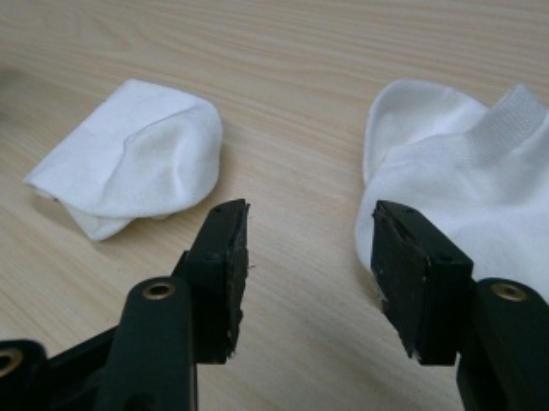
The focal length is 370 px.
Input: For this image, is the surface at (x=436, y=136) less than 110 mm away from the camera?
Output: no
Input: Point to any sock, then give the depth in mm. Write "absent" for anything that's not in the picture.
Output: (x=506, y=180), 140 mm
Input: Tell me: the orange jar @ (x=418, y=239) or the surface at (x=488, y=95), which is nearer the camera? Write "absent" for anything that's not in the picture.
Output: absent
